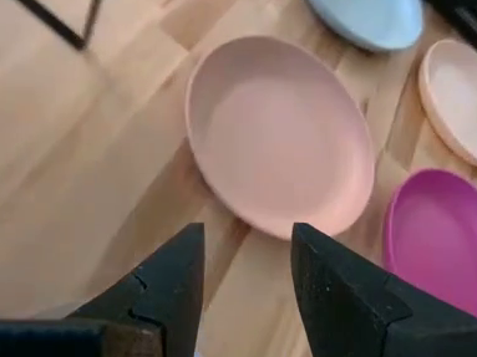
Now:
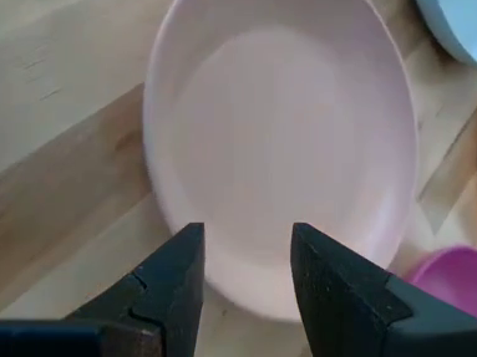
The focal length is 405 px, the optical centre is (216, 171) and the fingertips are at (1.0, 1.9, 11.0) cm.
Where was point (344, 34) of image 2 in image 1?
[290, 69]
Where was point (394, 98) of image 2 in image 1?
[336, 99]
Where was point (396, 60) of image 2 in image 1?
[329, 73]
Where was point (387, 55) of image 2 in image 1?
[322, 73]
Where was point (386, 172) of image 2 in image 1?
[347, 148]
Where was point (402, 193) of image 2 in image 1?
[364, 158]
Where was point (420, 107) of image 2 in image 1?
[360, 94]
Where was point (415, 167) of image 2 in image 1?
[367, 137]
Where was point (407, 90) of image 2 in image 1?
[344, 89]
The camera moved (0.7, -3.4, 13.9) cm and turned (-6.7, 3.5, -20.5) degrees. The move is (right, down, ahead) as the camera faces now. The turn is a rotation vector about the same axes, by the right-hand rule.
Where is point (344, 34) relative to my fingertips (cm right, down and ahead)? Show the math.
Match in image 1: (290, 69)
Lens distortion: small
Corrected for the turn = (290, 69) rotated by (6.7, -3.5, 20.5) degrees = (307, 49)
Shift in x = 307 - 344 = -37 px
Pixels from centre = 307 - 216 = 91 px
Depth = (focal length × move right - pixels from centre × move ahead) / shift = (405 × 0.7 - 91 × 13.9) / (-37) = (283.5 - 1264.9) / (-37) = -981.4 / (-37) = 26.5 cm
Right of the camera = (x - centre x) × depth / focal length = (344 - 216) × 26.5 / 405 = 8.4 cm
Down from the camera = (y - centre y) × depth / focal length = (34 - 171) × 26.5 / 405 = -9.0 cm
From the fingertips = (right, down, depth) - fingertips = (8.4, -9.0, 26.5) - (1.0, 1.9, 11.0) = (7.4, -10.9, 15.5) cm
Between the fingers? no
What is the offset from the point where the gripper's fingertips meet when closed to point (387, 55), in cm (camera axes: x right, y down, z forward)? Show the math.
Match in image 1: (322, 73)
Lens distortion: small
Corrected for the turn = (322, 73) rotated by (6.7, -3.5, 20.5) degrees = (335, 65)
Shift in x = 335 - 387 = -52 px
Pixels from centre = 335 - 216 = 119 px
Depth = (focal length × move right - pixels from centre × move ahead) / shift = (405 × 0.7 - 119 × 13.9) / (-52) = (283.5 - 1654.1) / (-52) = -1370.6 / (-52) = 26.4 cm
Right of the camera = (x - centre x) × depth / focal length = (387 - 216) × 26.4 / 405 = 11.1 cm
Down from the camera = (y - centre y) × depth / focal length = (55 - 171) × 26.4 / 405 = -7.6 cm
From the fingertips = (right, down, depth) - fingertips = (11.1, -7.6, 26.4) - (1.0, 1.9, 11.0) = (10.1, -9.5, 15.4) cm
Between the fingers? no
